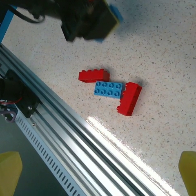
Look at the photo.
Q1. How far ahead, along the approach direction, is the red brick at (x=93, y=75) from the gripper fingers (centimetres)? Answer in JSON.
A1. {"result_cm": 26.7}

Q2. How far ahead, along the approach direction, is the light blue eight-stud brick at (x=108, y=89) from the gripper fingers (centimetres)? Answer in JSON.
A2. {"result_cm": 24.5}

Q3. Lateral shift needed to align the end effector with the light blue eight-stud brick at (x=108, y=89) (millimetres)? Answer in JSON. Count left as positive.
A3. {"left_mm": -22}

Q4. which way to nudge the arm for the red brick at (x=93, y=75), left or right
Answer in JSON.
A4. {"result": "left"}

